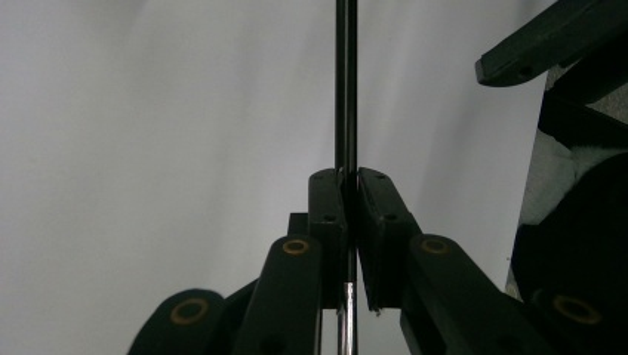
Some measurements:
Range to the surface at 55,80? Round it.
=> 19 cm
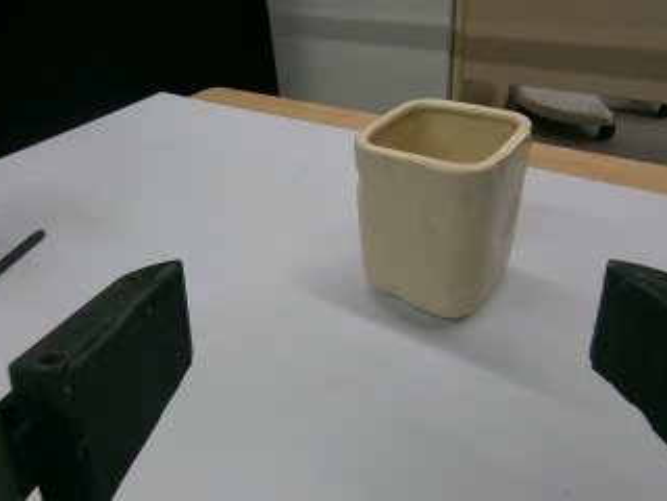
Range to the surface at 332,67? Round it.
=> 168 cm
